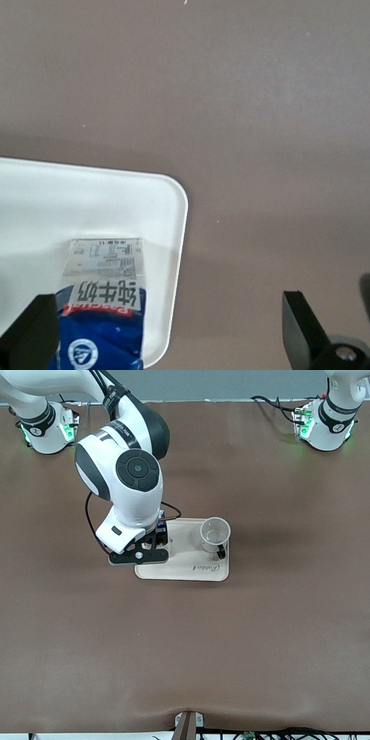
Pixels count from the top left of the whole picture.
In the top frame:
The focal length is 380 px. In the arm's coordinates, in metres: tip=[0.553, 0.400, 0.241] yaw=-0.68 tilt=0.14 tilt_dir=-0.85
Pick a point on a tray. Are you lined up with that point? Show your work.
Tray: pixel (76, 199)
Spot straight below the gripper: (151, 186)
Error right in the image ≈ -0.076 m
Error up in the image ≈ -0.010 m
Image right, in the arm's axes = (cos(yaw), sin(yaw)) = (cos(-0.68), sin(-0.68)) = (0.778, -0.629)
Image up, in the arm's axes = (-sin(yaw), cos(yaw)) = (0.629, 0.778)
Move = error right × image right + error up × image up = -0.076 × (0.778, -0.629) + (-0.010) × (0.629, 0.778) = (-0.065, 0.040) m
New position = tip + move = (0.553, 0.400) + (-0.065, 0.040) = (0.488, 0.440) m
Distance to move = √((-0.065)² + 0.040²) = 0.076 m
Lined up (within 0.02 m)? 0.076 ≥ 0.02, so no
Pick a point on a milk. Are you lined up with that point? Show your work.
Milk: pixel (102, 317)
Spot straight below the gripper: (151, 186)
Error right in the image ≈ -0.038 m
Error up in the image ≈ -0.054 m
Image right, in the arm's axes = (cos(yaw), sin(yaw)) = (cos(-0.68), sin(-0.68)) = (0.778, -0.629)
Image up, in the arm's axes = (-sin(yaw), cos(yaw)) = (0.629, 0.778)
Move = error right × image right + error up × image up = -0.038 × (0.778, -0.629) + (-0.054) × (0.629, 0.778) = (-0.064, -0.018) m
New position = tip + move = (0.553, 0.400) + (-0.064, -0.018) = (0.489, 0.382) m
Distance to move = √((-0.064)² + (-0.018)²) = 0.066 m
Lined up (within 0.02 m)? 0.066 ≥ 0.02, so no
